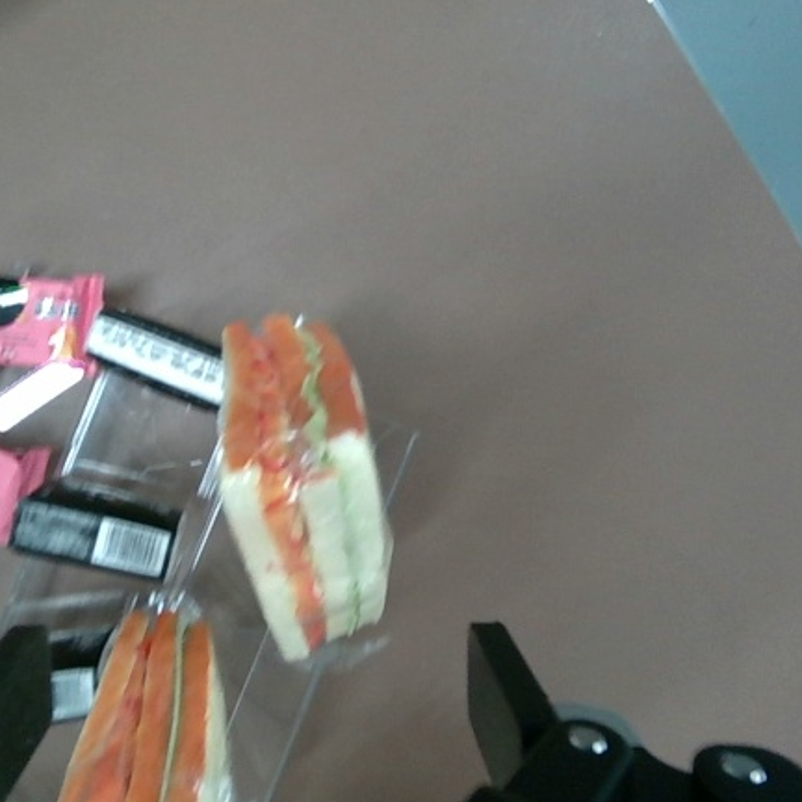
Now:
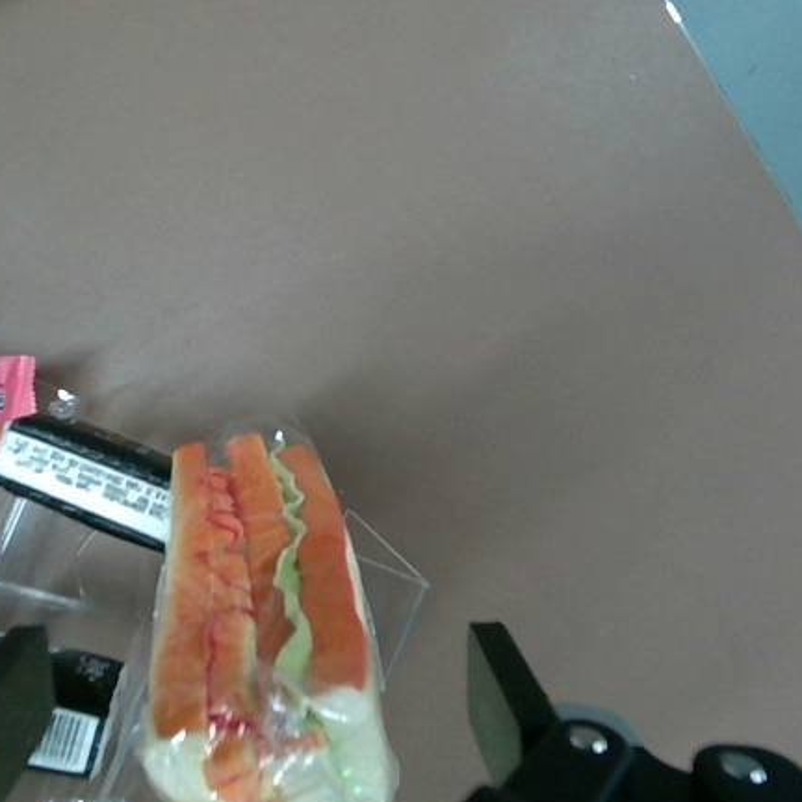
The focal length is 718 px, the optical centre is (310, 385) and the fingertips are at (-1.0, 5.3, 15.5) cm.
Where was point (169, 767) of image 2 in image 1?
[239, 490]
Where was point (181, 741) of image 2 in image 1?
[246, 471]
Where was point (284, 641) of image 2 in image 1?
[308, 419]
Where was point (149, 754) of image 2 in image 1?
[225, 484]
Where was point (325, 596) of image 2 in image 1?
[336, 397]
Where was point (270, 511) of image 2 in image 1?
[296, 357]
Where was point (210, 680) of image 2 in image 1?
[261, 441]
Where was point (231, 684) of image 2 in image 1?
[274, 443]
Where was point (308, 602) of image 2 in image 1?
[324, 400]
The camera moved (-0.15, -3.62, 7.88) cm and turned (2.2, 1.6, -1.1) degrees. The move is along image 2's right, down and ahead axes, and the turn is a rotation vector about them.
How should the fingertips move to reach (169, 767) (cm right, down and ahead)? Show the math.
In image 1: (239, 490)
Lens distortion: small
With the camera's turn undone = (239, 490) rotated by (-2.2, -1.6, 1.1) degrees = (216, 517)
Disparity in y = 517 − 767 = -250 px
Pixels from centre = 517 − 385 = 132 px
Depth = (focal length × move down − pixels from centre × move ahead) ÷ disparity = (718 × (-3.62) − 132 × 7.88) ÷ (-250) = (-2599.16 − 1040.16) ÷ (-250) = -3639.32 ÷ (-250) = 14.6 cm
Right of the camera = (x − centre x) × depth ÷ focal length = (169 − 310) × 14.6 ÷ 718 = -2.9 cm
Down from the camera = (y − centre y) × depth ÷ focal length = (767 − 385) × 14.6 ÷ 718 = 7.8 cm
Offset = (right, down, depth) − fingertips = (-2.9, 7.8, 14.6) − (-1.0, 5.3, 15.5) = (-1.9, 2.5, -0.9) cm
Would the fingertips close on that exact spot? no
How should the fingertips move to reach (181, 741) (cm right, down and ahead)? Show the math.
In image 1: (246, 471)
Lens distortion: small
With the camera's turn undone = (246, 471) rotated by (-2.2, -1.6, 1.1) degrees = (223, 498)
Disparity in y = 498 − 741 = -243 px
Pixels from centre = 498 − 385 = 113 px
Depth = (focal length × move down − pixels from centre × move ahead) ÷ disparity = (718 × (-3.62) − 113 × 7.88) ÷ (-243) = (-2599.16 − 890.44) ÷ (-243) = -3489.6 ÷ (-243) = 14.4 cm
Right of the camera = (x − centre x) × depth ÷ focal length = (181 − 310) × 14.4 ÷ 718 = -2.6 cm
Down from the camera = (y − centre y) × depth ÷ focal length = (741 − 385) × 14.4 ÷ 718 = 7.1 cm
Offset = (right, down, depth) − fingertips = (-2.6, 7.1, 14.4) − (-1.0, 5.3, 15.5) = (-1.6, 1.8, -1.1) cm
Would the fingertips close on that exact spot? maybe
